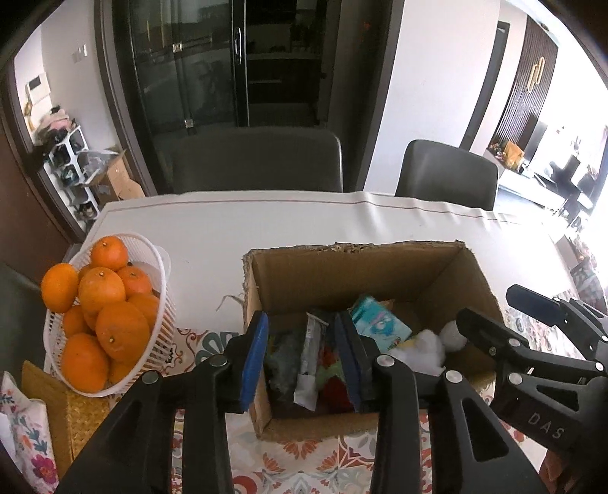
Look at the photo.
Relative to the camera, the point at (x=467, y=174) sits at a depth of 504mm.
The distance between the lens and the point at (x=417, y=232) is 432mm.
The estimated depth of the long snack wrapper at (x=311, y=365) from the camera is 227mm.
